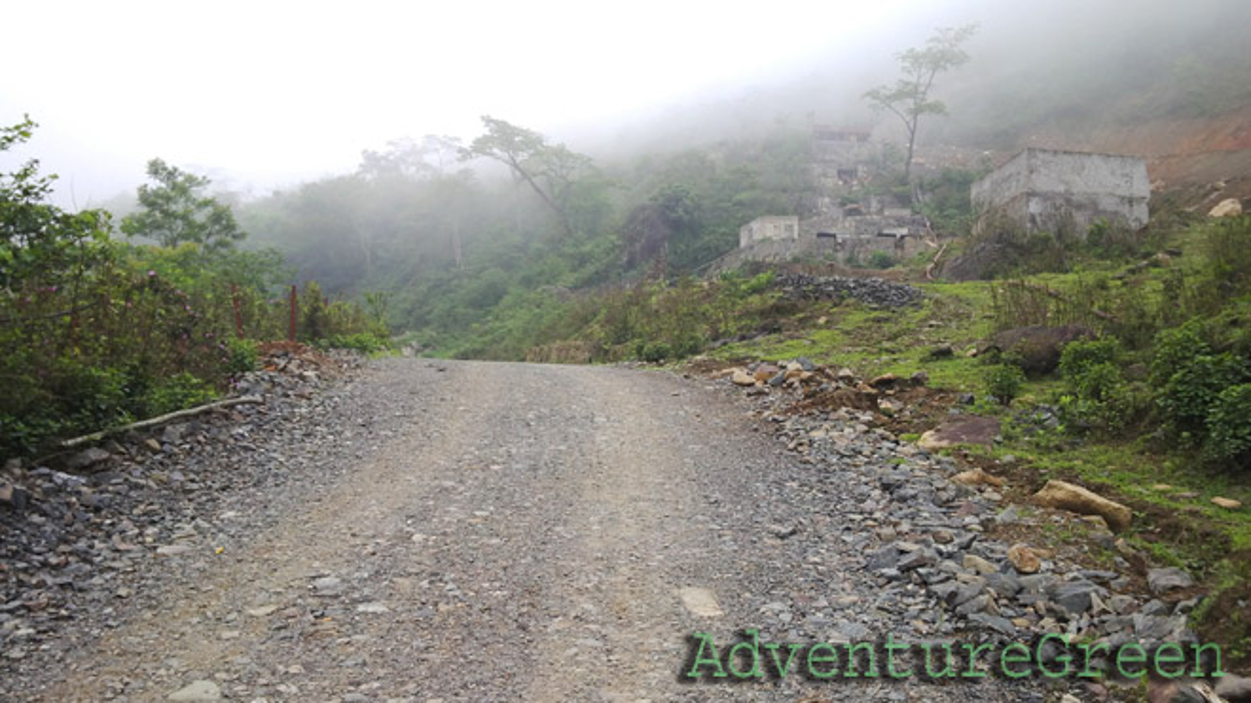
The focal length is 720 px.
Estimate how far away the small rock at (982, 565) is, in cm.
408.2
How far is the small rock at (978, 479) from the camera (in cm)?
540.2
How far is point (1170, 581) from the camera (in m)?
3.667
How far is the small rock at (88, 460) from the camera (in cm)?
519.5
